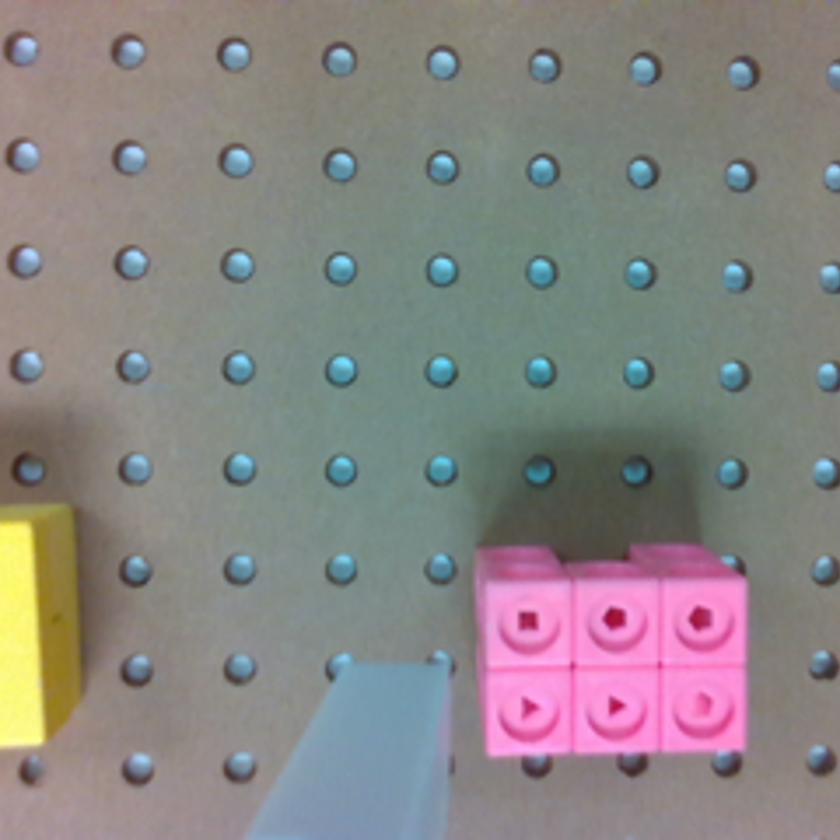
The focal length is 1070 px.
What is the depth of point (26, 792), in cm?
27.3
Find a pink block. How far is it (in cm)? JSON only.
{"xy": [614, 698], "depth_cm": 24.2}
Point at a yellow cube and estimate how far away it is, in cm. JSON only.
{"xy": [8, 558], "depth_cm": 23.9}
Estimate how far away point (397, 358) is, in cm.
27.2
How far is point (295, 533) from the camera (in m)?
0.27
